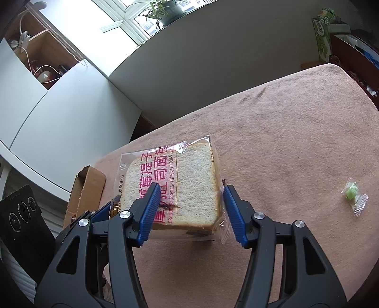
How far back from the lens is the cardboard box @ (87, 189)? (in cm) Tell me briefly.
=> In this image, the depth of the cardboard box @ (87, 189) is roughly 31.1 cm.
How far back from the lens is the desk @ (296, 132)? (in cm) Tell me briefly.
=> In this image, the depth of the desk @ (296, 132) is roughly 15.4 cm.
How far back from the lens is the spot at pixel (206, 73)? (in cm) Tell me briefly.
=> In this image, the depth of the spot at pixel (206, 73) is roughly 64.3 cm.
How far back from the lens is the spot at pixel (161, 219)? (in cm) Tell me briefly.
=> In this image, the depth of the spot at pixel (161, 219) is roughly 10.9 cm.
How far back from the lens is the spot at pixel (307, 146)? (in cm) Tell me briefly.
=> In this image, the depth of the spot at pixel (307, 146) is roughly 13.7 cm.
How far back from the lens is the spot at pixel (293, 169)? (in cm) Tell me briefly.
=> In this image, the depth of the spot at pixel (293, 169) is roughly 13.6 cm.
